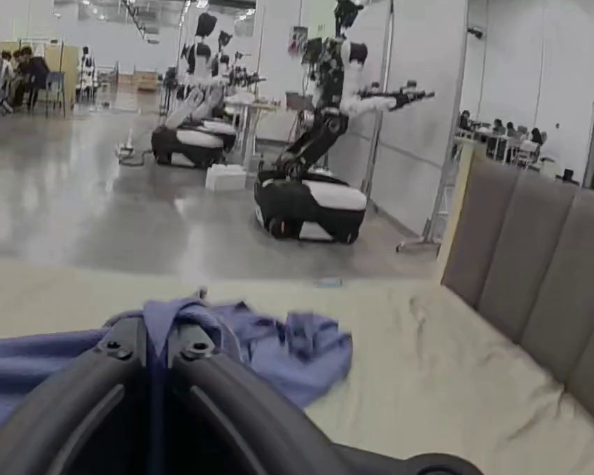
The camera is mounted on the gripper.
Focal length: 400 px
The spot at pixel column 291, row 373 is how far from the camera?
Answer: 0.6 metres
Judging from the image, how far is the spot at pixel column 314, row 275 from the spot at pixel column 421, row 440?
Answer: 1.6 metres
Checking: how far is the spot at pixel column 274, row 232 from the spot at pixel column 291, row 373?
Answer: 1.9 metres
